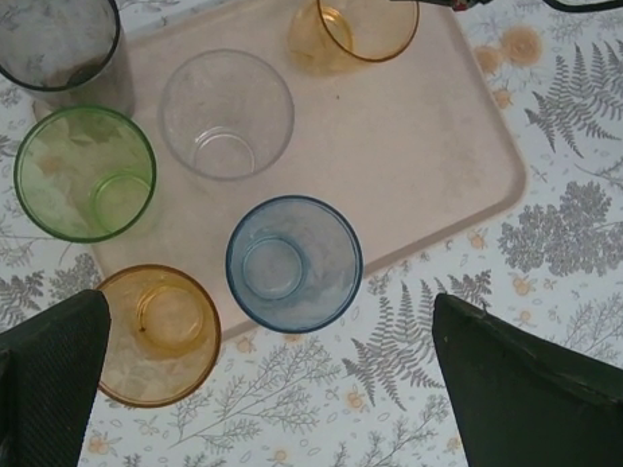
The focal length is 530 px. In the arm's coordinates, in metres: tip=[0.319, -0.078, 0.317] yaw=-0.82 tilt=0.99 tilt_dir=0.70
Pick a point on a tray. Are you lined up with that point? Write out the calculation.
Tray: pixel (401, 141)
Going straight down, the gripper lands at: (249, 301)
Error right in the picture ≈ 0.142 m
Error up in the picture ≈ 0.143 m
Picture right, in the arm's axes = (cos(yaw), sin(yaw)) = (cos(-0.82), sin(-0.82)) = (0.682, -0.731)
Picture up, in the arm's axes = (-sin(yaw), cos(yaw)) = (0.731, 0.682)
Move = error right × picture right + error up × picture up = 0.142 × (0.682, -0.731) + 0.143 × (0.731, 0.682) = (0.201, -0.006) m
New position = tip + move = (0.319, -0.078) + (0.201, -0.006) = (0.520, -0.084) m
Length of the move = √(0.201² + (-0.006)²) = 0.201 m
Lined up (within 0.02 m)? 0.201 ≥ 0.02, so no
